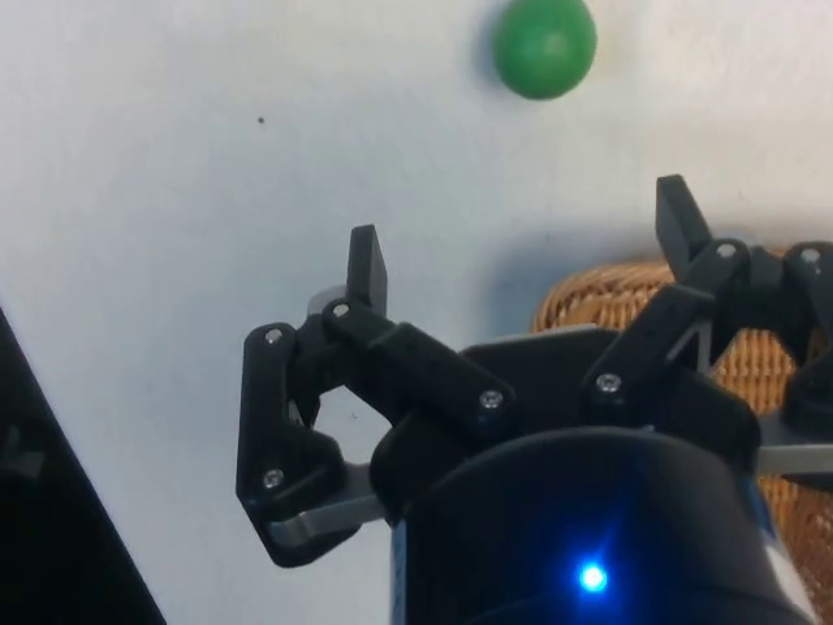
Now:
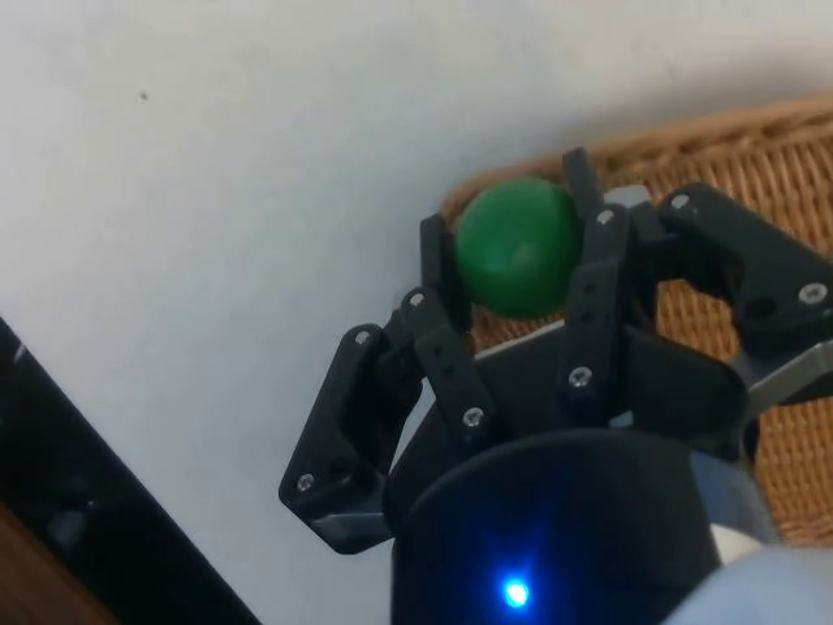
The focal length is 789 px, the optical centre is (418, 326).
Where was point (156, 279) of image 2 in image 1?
[201, 294]
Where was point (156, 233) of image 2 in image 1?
[220, 251]
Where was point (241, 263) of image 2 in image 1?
[299, 294]
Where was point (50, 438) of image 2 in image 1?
out of view
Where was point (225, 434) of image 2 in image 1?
[214, 451]
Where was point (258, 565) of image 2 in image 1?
[197, 583]
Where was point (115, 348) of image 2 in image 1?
[124, 353]
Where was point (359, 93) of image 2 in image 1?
[478, 167]
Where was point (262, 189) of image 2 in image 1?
[348, 231]
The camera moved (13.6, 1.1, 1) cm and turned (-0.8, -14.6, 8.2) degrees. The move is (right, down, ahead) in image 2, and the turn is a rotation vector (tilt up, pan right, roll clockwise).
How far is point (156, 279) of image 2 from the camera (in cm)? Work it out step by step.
Same point in image 1: (201, 294)
Lens distortion: small
Without the rotation = (201, 294) rotated by (0.8, 14.6, -8.2) degrees = (404, 300)
Parallax in x = 404 - 156 = 248 px
Pixels from centre = 404 - 418 = -14 px
Depth = (focal length × move right - pixels from centre × move ahead) / parallax = (789 × 13.6 - (-14) × 1) / 248 = (10730.4 - (-14)) / 248 = 10744.4 / 248 = 43.3 cm
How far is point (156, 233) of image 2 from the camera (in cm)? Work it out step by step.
Same point in image 1: (220, 251)
Lens distortion: small
Without the rotation = (220, 251) rotated by (0.8, 14.6, -8.2) degrees = (415, 256)
Parallax in x = 415 - 156 = 259 px
Pixels from centre = 415 - 418 = -3 px
Depth = (focal length × move right - pixels from centre × move ahead) / parallax = (789 × 13.6 - (-3) × 1) / 259 = (10730.4 - (-3)) / 259 = 10733.4 / 259 = 41.4 cm
